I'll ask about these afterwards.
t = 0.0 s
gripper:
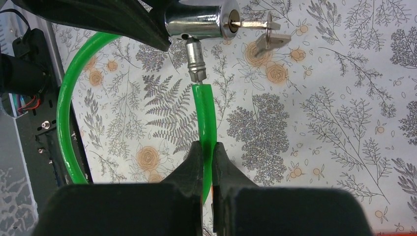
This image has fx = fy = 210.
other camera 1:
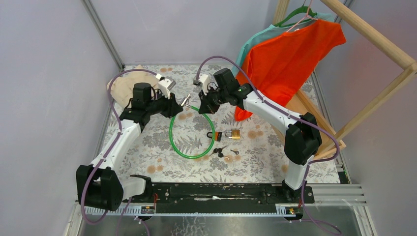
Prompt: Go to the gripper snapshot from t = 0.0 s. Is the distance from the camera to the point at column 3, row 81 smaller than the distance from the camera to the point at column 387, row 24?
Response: no

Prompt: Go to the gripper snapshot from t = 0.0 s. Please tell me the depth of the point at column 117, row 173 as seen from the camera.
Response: about 35.7 cm

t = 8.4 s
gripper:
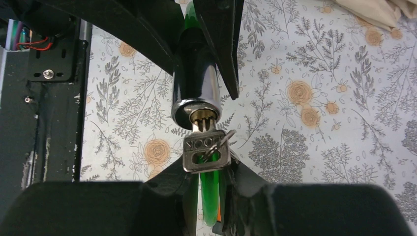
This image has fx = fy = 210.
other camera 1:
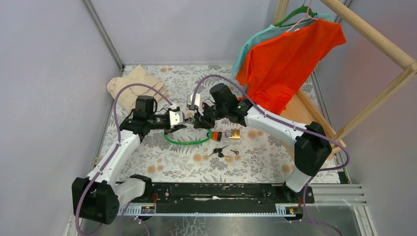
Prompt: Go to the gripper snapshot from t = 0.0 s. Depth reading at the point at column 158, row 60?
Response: about 35.2 cm

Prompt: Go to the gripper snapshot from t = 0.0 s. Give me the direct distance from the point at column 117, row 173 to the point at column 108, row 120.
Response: about 9.3 cm

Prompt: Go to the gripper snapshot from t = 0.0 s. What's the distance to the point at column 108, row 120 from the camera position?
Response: about 36.7 cm

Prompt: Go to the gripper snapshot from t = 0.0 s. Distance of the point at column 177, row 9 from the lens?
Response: about 11.8 cm

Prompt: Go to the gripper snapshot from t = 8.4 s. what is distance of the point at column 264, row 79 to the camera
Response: about 33.6 cm

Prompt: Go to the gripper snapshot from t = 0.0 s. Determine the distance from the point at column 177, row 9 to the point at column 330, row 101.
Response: about 25.2 cm

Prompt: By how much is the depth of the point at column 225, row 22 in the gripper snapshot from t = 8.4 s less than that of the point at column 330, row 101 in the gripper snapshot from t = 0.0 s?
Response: 19.3 cm

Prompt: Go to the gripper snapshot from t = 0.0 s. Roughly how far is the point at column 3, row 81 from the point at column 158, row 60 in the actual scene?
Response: about 24.4 cm

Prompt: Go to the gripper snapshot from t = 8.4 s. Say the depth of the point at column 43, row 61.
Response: about 33.0 cm

